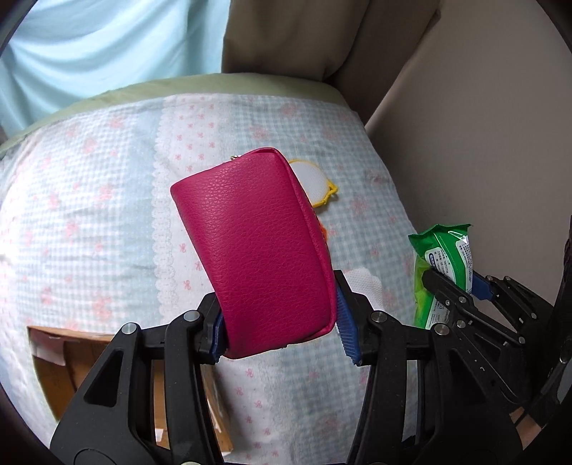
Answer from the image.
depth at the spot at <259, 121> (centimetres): 47.4
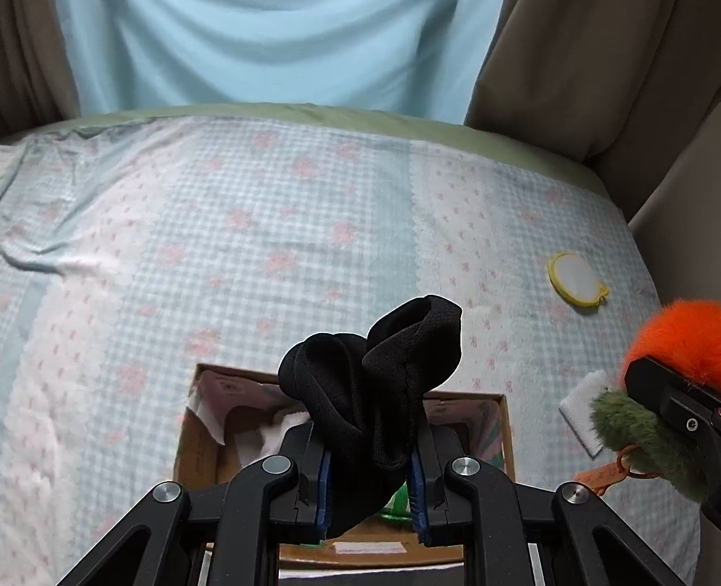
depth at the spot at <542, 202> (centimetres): 65.0
